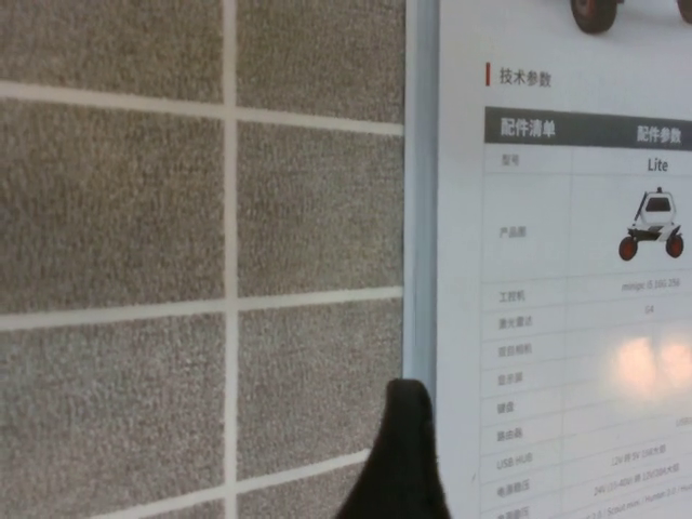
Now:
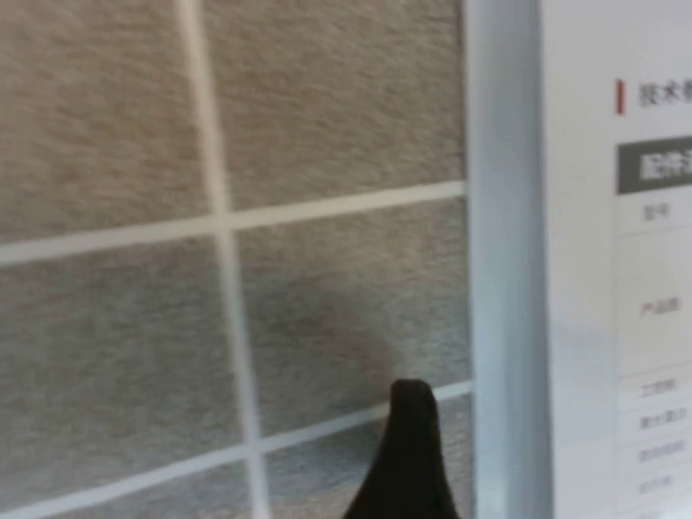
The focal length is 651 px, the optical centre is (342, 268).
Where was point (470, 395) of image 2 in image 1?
[397, 300]
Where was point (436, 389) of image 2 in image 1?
[372, 288]
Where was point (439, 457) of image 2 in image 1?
on the gripper
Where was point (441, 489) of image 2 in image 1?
on the gripper
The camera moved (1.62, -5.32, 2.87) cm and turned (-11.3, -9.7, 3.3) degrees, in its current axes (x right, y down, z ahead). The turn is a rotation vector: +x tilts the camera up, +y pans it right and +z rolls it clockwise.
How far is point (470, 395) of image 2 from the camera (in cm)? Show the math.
Same point in image 1: (397, 300)
Lens distortion: small
Corrected for the turn = (397, 300) rotated by (11.3, 9.7, -3.3) degrees = (510, 163)
Shift in y = 163 - 395 = -232 px
Pixels from centre = 163 - 268 = -105 px
Depth = (focal length * move down - pixels from centre * move ahead) / shift = (651 * (-5.32) - (-105) * 2.87) / (-232) = (-3463.32 - (-301.35)) / (-232) = -3161.97 / (-232) = 13.6 cm
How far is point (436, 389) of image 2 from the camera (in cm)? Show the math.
Same point in image 1: (372, 288)
Lens distortion: small
Corrected for the turn = (372, 288) rotated by (11.3, 9.7, -3.3) degrees = (483, 152)
Shift in y = 152 - 389 = -237 px
Pixels from centre = 152 - 268 = -116 px
Depth = (focal length * move down - pixels from centre * move ahead) / shift = (651 * (-5.32) - (-116) * 2.87) / (-237) = (-3463.32 - (-332.92)) / (-237) = -3130.4 / (-237) = 13.2 cm
